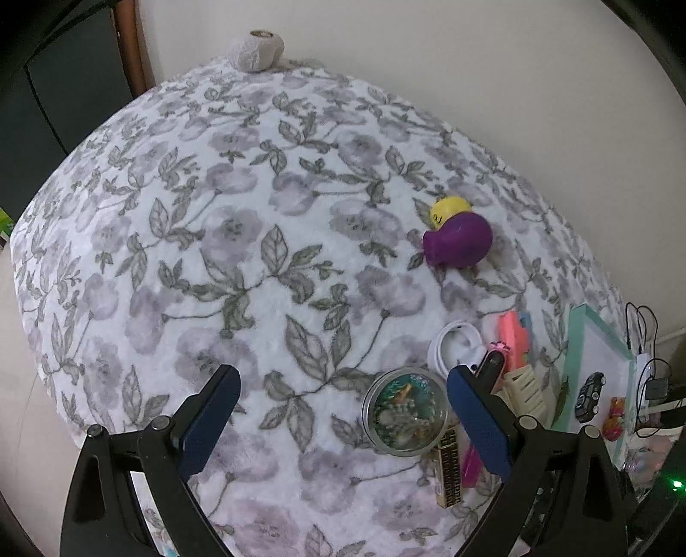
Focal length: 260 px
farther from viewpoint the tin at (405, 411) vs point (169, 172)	point (169, 172)
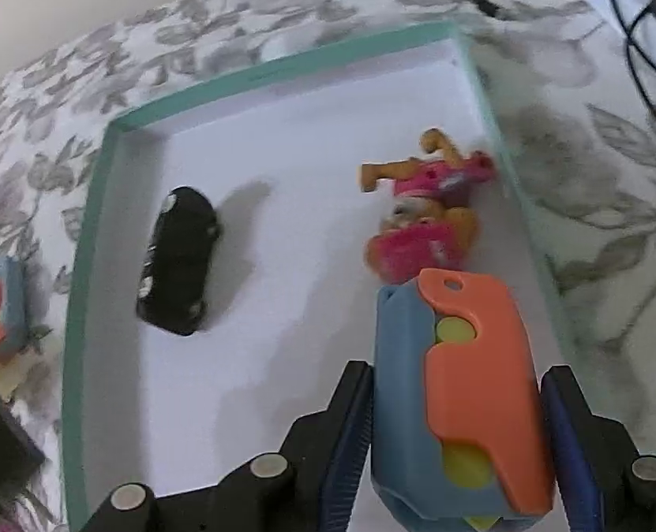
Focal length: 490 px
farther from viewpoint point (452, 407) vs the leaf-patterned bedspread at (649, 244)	leaf-patterned bedspread at (649, 244)
